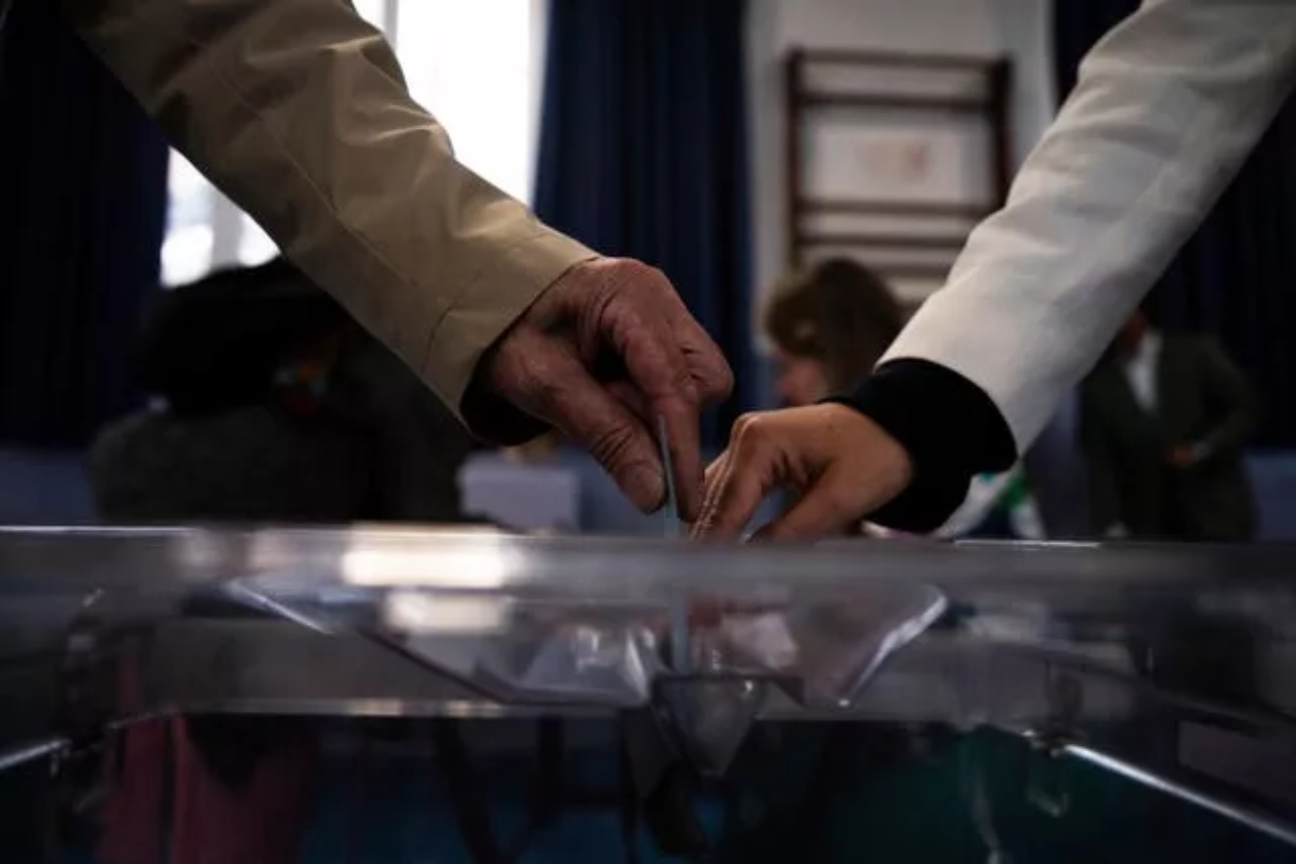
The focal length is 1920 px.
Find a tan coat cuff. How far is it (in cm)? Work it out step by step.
Pixel: (495, 308)
Opposite edges: (428, 383), (561, 235)
Span in pixels = sqrt((561 - 428)^2 + (383 - 235)^2) = 199 px
True span ≈ 12.2 cm
Distance = focal length * true span / span in pixels = 1920 * 12.2 / 199 = 117.7 cm
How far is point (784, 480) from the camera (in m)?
1.26
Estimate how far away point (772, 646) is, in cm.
101.4
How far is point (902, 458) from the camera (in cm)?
128.5
